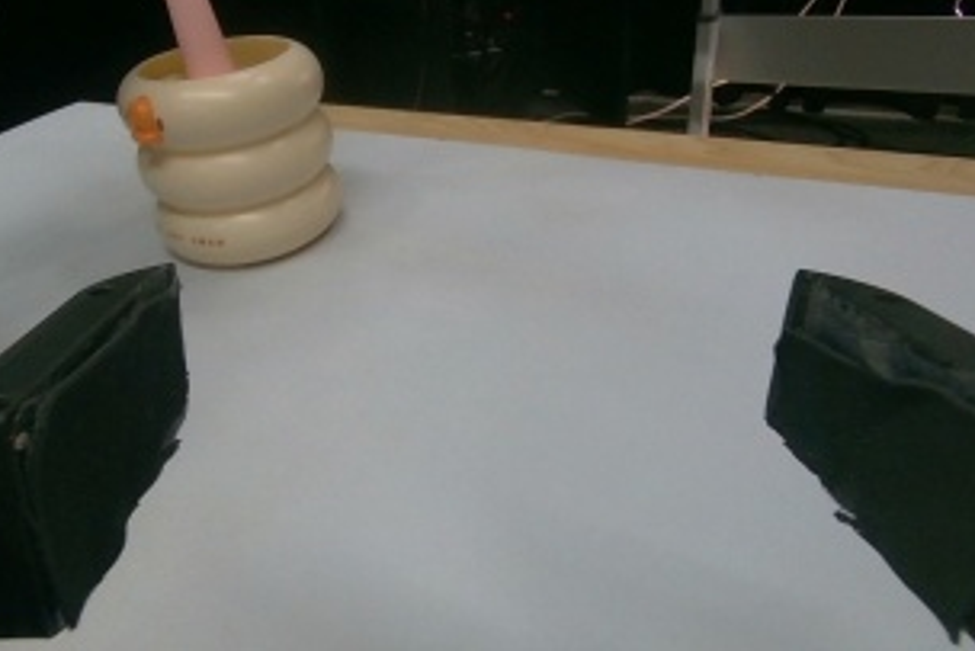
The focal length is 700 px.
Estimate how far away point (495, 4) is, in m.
1.967
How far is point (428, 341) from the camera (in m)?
0.294
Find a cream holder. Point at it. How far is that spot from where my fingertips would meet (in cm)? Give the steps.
Where the fingertips would meet: at (461, 306), depth ≈ 11.2 cm
Cream holder: at (229, 129), depth ≈ 32.1 cm
Ahead = object depth − fingertip depth = 32.1 − 11.2 = 20.9 cm
Right of the fingertips ≈ -9.0 cm
Down from the fingertips ≈ -6.9 cm
Distance = √(ahead² + right² + down²) = √(20.9² + (-9.0)² + (-6.9)²) = 23.8 cm
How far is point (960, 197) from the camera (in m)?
0.344
